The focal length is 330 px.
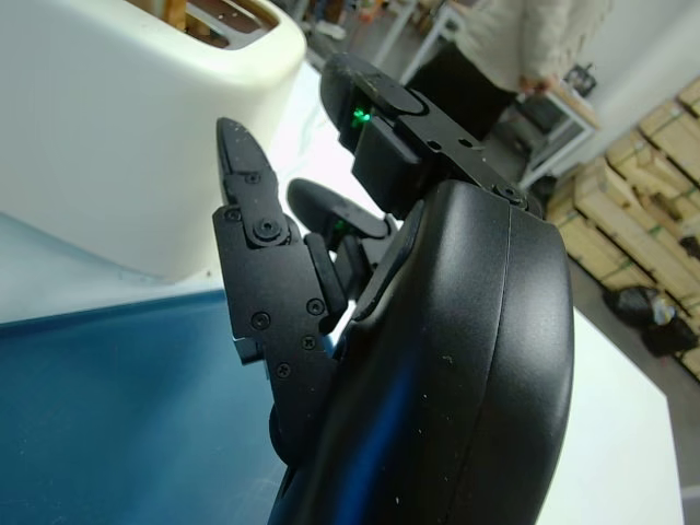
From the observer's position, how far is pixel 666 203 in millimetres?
2493

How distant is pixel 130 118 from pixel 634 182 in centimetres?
355.2

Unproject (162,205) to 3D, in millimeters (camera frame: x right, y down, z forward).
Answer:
(-96, -29, 177)

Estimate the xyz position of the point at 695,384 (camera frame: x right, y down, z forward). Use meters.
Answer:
(3.162, 1.125, 2.823)

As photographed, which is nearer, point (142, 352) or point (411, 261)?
point (411, 261)

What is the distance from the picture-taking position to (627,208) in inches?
96.03

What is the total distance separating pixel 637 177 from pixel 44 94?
3580mm

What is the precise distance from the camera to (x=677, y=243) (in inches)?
94.22

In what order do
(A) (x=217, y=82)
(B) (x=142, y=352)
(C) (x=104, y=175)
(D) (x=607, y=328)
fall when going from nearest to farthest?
(A) (x=217, y=82), (C) (x=104, y=175), (B) (x=142, y=352), (D) (x=607, y=328)

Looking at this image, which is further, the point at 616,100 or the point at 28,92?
the point at 616,100

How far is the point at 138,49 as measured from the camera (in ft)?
0.402

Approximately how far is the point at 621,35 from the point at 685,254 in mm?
2315

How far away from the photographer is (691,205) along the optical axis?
2.376m

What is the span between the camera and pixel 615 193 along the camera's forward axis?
7.983 ft

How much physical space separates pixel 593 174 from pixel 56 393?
3526 mm

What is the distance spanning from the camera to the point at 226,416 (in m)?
0.205

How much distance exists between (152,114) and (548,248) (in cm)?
15.5

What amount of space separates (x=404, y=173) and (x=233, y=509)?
20.0cm

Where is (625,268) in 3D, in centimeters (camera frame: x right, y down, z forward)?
(238.9, 8.5, 274.4)

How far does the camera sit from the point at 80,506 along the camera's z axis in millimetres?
151

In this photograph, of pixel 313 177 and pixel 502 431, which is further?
pixel 313 177

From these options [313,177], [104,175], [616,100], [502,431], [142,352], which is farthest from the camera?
[616,100]

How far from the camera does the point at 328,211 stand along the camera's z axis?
0.442 ft
